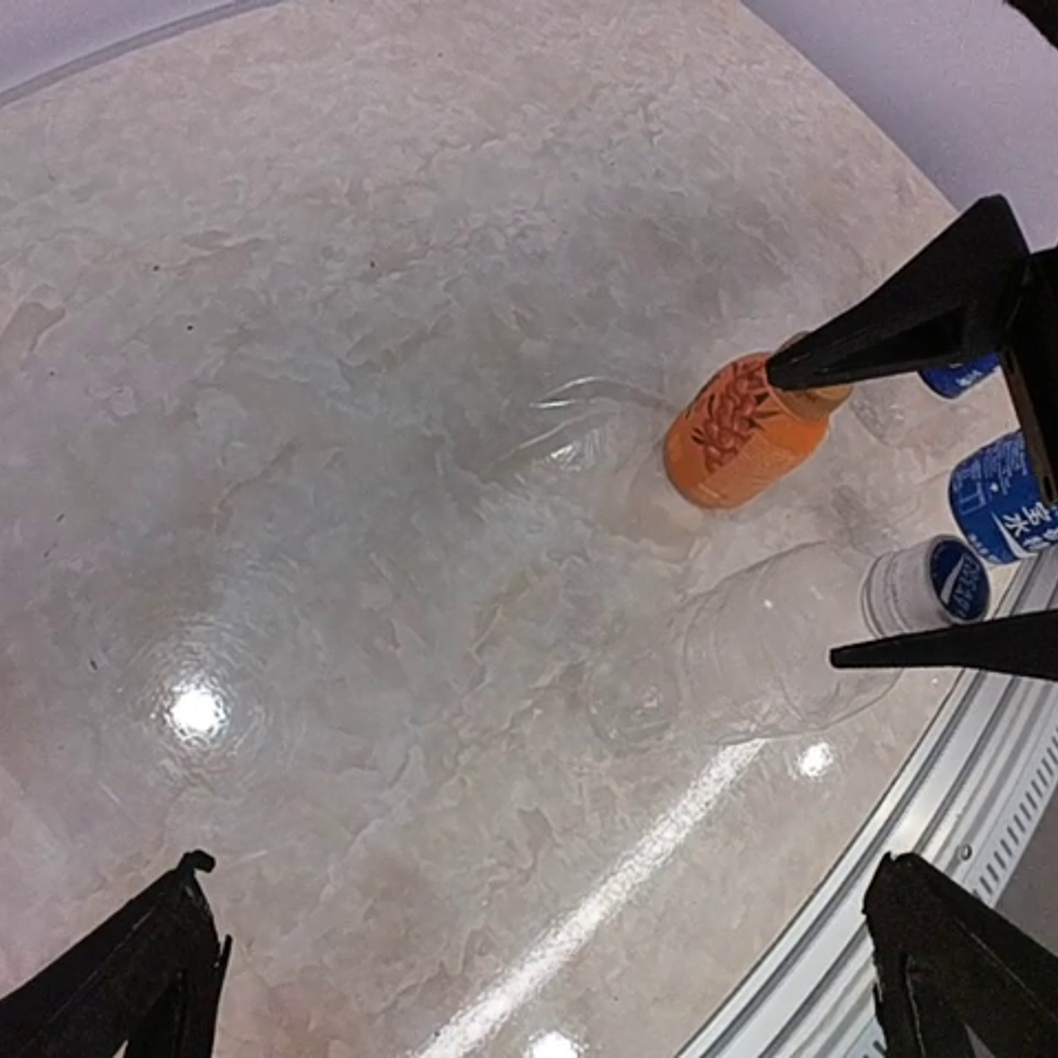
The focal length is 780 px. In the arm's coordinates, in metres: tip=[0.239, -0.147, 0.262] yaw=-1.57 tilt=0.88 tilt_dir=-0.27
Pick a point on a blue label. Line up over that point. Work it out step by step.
Blue label: at (1001, 512)
Going straight down, the gripper lands at: (363, 854)
Error right in the picture ≈ 0.289 m
Error up in the picture ≈ 0.143 m
Picture right, in the arm's axes = (cos(yaw), sin(yaw)) = (cos(-1.57), sin(-1.57)) = (0.001, -1.000)
Picture up, in the arm's axes = (-sin(yaw), cos(yaw)) = (1.000, 0.001)
Move = error right × picture right + error up × picture up = 0.289 × (0.001, -1.000) + 0.143 × (1.000, 0.001) = (0.143, -0.289) m
Target = tip + move = (0.239, -0.147) + (0.143, -0.289) = (0.382, -0.436) m
Distance to move = √(0.143² + (-0.289)²) = 0.322 m
Lined up to begin with (within 0.02 m)? 0.322 ≥ 0.02, so no
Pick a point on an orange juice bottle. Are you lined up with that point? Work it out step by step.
Orange juice bottle: at (746, 430)
Going straight down, the gripper lands at: (363, 854)
Error right in the picture ≈ 0.169 m
Error up in the picture ≈ 0.195 m
Picture right, in the arm's axes = (cos(yaw), sin(yaw)) = (cos(-1.57), sin(-1.57)) = (0.001, -1.000)
Picture up, in the arm's axes = (-sin(yaw), cos(yaw)) = (1.000, 0.001)
Move = error right × picture right + error up × picture up = 0.169 × (0.001, -1.000) + 0.195 × (1.000, 0.001) = (0.195, -0.169) m
Target = tip + move = (0.239, -0.147) + (0.195, -0.169) = (0.434, -0.316) m
Distance to move = √(0.195² + (-0.169)²) = 0.258 m
Lined up (within 0.02 m)? 0.258 ≥ 0.02, so no
